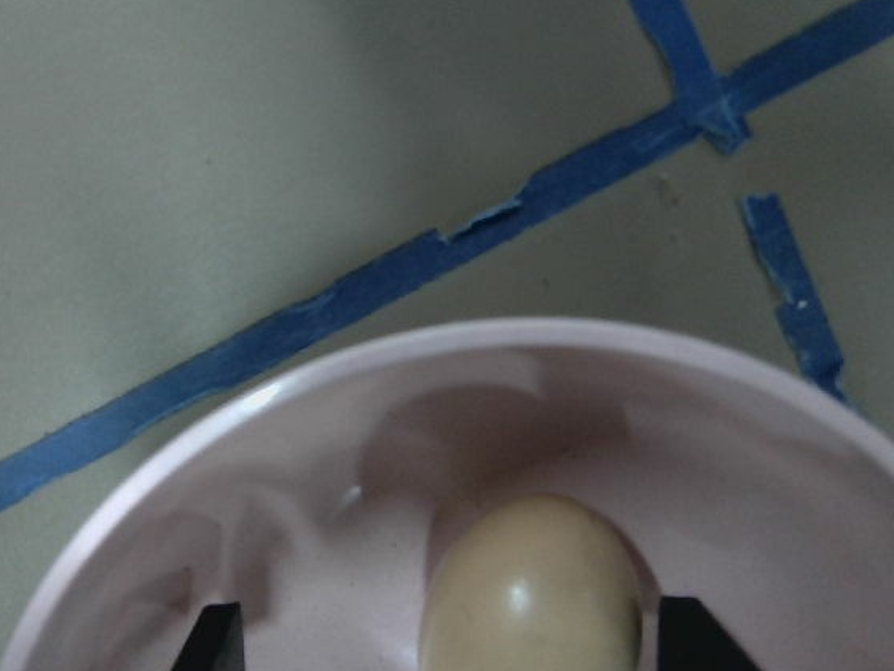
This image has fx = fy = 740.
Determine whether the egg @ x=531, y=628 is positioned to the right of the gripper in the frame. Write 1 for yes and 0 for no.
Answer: 1
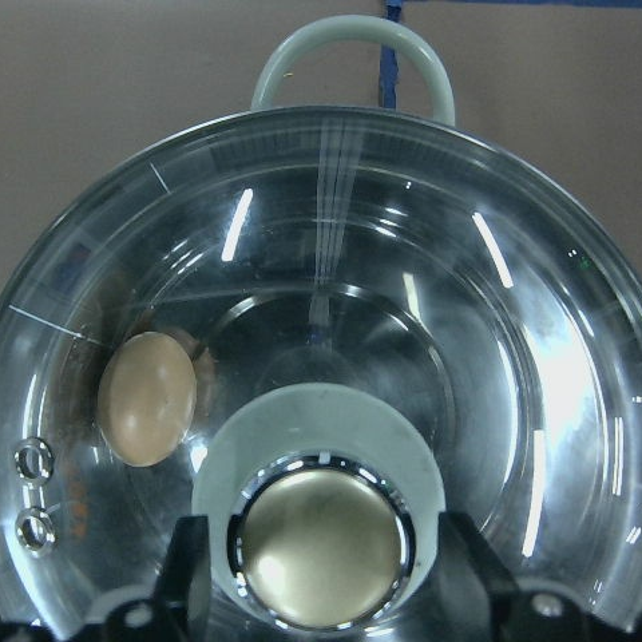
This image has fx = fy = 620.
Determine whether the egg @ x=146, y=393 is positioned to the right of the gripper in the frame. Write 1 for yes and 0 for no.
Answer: 0
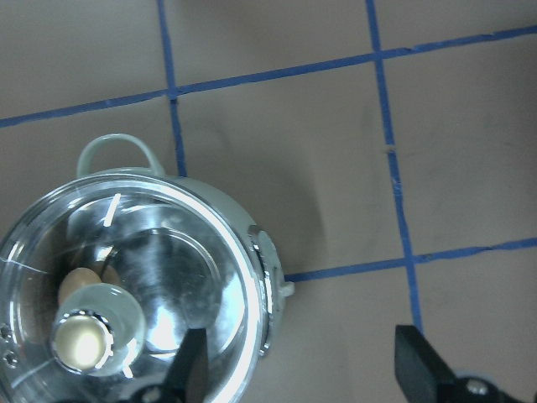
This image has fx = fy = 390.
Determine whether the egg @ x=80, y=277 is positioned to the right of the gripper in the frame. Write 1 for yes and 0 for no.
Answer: 0
